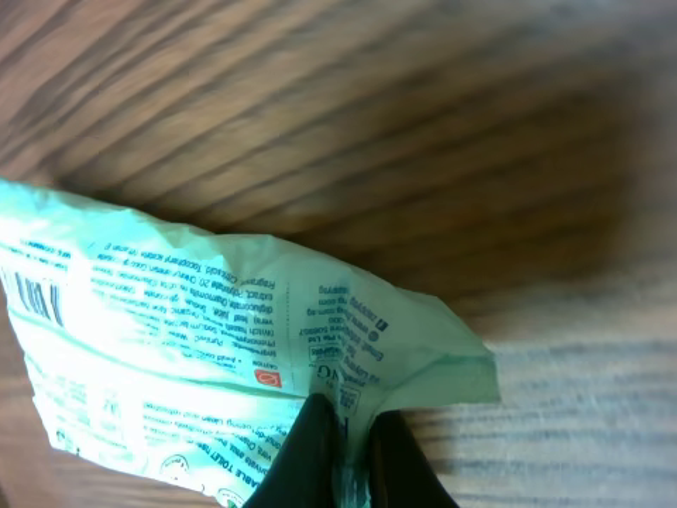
Say whether the spot at pixel (339, 419) sits closer to the lens than the spot at pixel (126, 52) does. (yes/no)
Answer:
yes
What's the camera's distance to the spot at pixel (607, 366)?
Answer:
~9.2 centimetres
Quick one: depth of the spot at pixel (301, 28)?
Answer:
~9.2 centimetres
Estimate depth: the spot at pixel (360, 52).
Answer:
~9.0 centimetres
Please estimate how far the spot at pixel (126, 52) lies from the spot at pixel (333, 133).
Answer:
~5.4 centimetres
please estimate depth for the spot at pixel (333, 133)
Answer:
~9.7 centimetres
